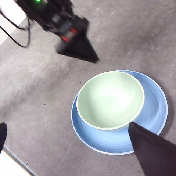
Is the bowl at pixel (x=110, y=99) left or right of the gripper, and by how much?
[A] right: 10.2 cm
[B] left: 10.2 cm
A
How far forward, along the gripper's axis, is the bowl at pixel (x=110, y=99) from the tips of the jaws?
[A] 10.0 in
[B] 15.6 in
A
